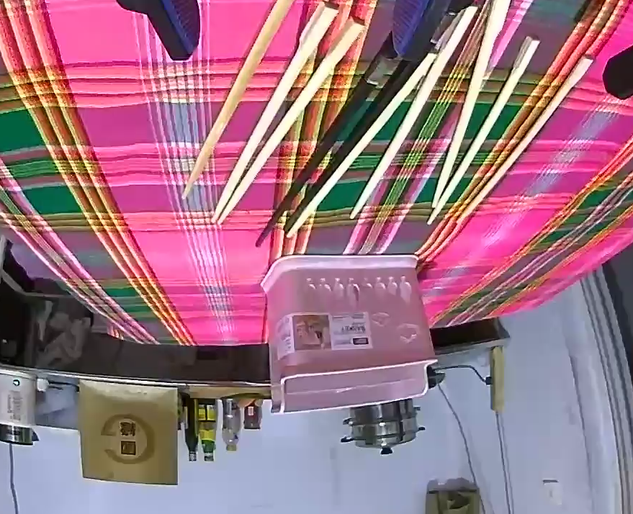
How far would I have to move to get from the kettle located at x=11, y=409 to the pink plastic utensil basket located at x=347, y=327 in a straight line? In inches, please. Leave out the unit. 47.6
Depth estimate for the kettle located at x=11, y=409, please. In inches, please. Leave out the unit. 41.1
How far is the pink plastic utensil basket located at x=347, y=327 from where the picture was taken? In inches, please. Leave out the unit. 15.3
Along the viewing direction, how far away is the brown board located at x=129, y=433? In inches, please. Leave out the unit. 44.7
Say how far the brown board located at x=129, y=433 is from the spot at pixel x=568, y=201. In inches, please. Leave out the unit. 48.1
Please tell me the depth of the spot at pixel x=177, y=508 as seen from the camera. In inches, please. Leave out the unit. 57.0
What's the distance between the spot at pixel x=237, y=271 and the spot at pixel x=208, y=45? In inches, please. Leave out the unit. 10.5
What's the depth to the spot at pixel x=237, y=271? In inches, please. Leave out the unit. 16.4
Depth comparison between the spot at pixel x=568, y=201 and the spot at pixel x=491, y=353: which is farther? spot at pixel x=491, y=353
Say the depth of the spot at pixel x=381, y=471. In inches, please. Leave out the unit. 66.1
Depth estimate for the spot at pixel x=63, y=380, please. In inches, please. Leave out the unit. 47.2
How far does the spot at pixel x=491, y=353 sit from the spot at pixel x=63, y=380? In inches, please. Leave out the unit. 56.5
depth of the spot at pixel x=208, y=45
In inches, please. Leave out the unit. 6.7
